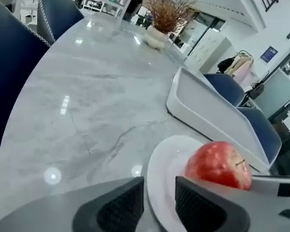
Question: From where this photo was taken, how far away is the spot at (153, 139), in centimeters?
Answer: 17.9 centimeters

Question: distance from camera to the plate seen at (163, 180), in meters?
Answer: 0.140 meters

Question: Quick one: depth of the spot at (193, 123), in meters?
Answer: 0.232 meters

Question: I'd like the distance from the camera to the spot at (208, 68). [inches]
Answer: 140.8 inches

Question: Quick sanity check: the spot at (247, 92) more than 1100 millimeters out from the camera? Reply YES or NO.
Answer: YES

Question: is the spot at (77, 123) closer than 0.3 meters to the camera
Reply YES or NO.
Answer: YES

